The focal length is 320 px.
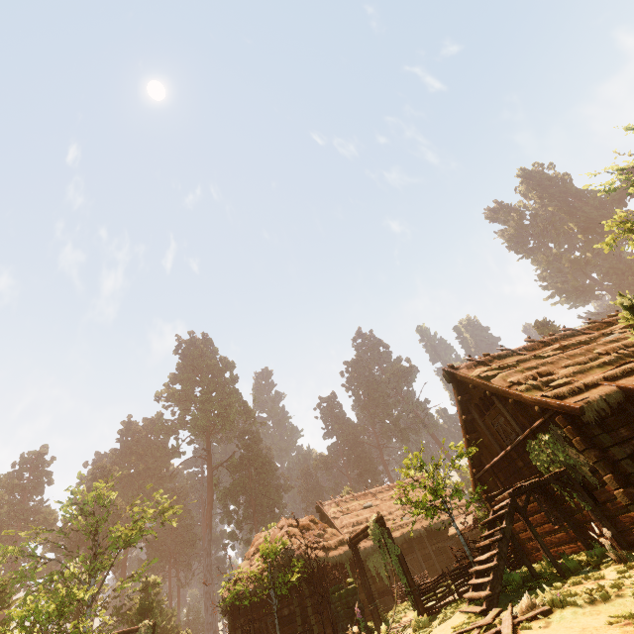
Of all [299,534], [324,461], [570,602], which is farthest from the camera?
[324,461]

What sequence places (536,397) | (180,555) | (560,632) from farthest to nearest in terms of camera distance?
(180,555) → (536,397) → (560,632)

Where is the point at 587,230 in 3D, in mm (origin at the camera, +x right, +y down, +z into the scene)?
(55715, -17825, 65188)

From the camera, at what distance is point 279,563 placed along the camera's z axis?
58.6ft

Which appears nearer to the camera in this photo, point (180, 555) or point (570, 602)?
point (570, 602)

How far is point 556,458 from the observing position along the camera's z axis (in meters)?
10.9

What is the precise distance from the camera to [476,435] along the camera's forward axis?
15.6 m

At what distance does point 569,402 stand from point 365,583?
12.5m

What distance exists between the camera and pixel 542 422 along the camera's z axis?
431 inches

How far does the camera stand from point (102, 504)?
70.5 feet

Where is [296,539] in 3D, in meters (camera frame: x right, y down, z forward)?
(-1.26, 13.78, 19.64)

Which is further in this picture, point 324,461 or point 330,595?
point 324,461

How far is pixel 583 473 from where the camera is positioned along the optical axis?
32.7 feet

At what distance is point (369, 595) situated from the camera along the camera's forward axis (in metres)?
14.7

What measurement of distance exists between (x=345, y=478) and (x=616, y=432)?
231 ft

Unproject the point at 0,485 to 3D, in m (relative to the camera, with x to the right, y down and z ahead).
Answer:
(-44.34, 23.66, 44.41)

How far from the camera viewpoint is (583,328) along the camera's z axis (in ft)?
54.7

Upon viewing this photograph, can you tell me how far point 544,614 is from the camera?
6.57 m

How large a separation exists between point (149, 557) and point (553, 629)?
2641 inches

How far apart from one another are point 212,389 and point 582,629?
2383 inches

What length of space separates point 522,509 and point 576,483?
2045 mm

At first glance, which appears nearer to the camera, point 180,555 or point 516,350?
point 516,350

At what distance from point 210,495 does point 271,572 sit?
43592 mm
